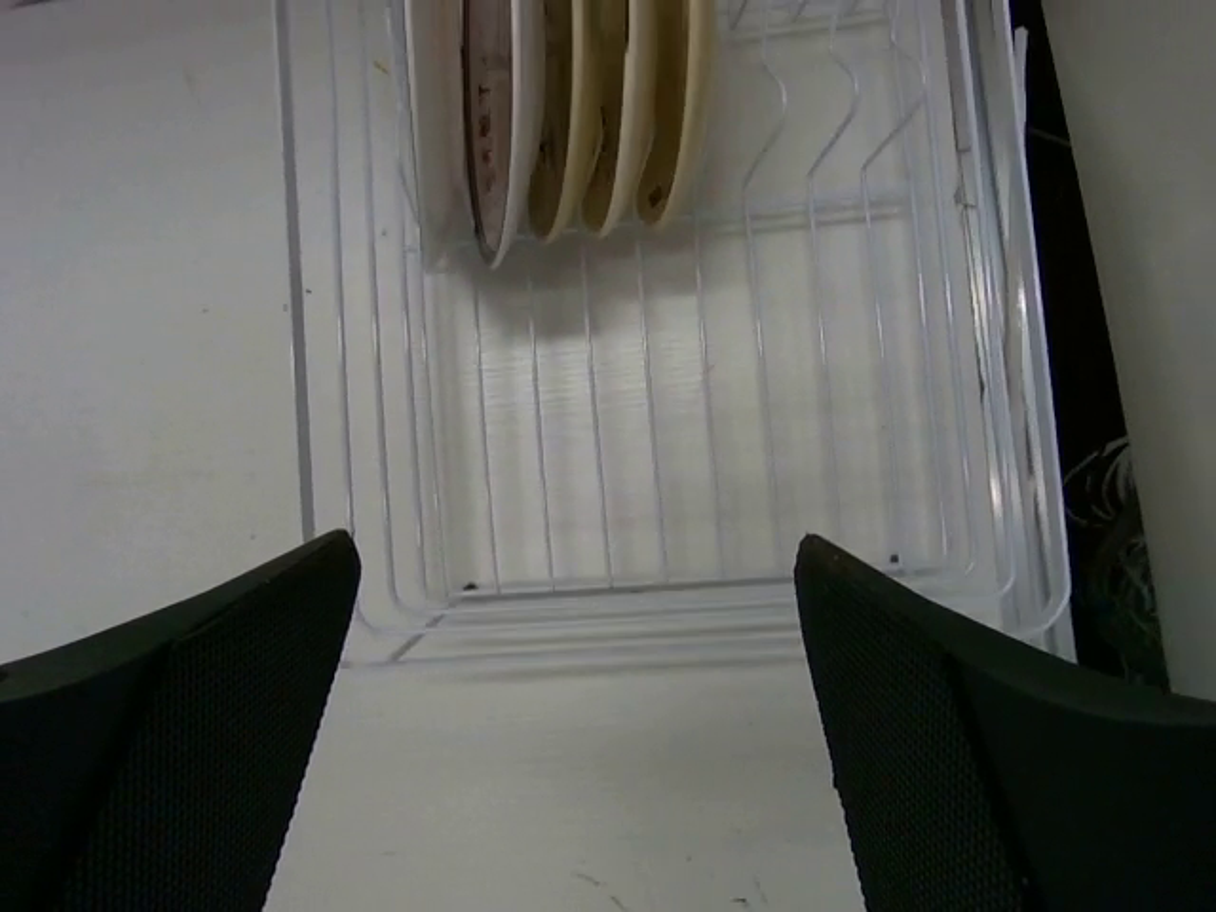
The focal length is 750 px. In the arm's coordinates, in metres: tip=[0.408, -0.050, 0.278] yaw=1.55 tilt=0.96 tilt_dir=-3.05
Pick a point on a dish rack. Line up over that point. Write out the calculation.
Dish rack: at (580, 447)
Going straight down, the gripper lands at: (671, 529)
Error right in the image ≈ -0.051 m
Error up in the image ≈ 0.046 m
Image right, in the arm's axes = (cos(yaw), sin(yaw)) = (cos(1.55), sin(1.55)) = (0.021, 1.000)
Image up, in the arm's axes = (-sin(yaw), cos(yaw)) = (-1.000, 0.021)
Move = error right × image right + error up × image up = -0.051 × (0.021, 1.000) + 0.046 × (-1.000, 0.021) = (-0.047, -0.050) m
Target = tip + move = (0.408, -0.050) + (-0.047, -0.050) = (0.361, -0.100) m
Length of the move = √((-0.047)² + (-0.050)²) = 0.069 m
Already lined up (within 0.02 m)? 0.069 ≥ 0.02, so no
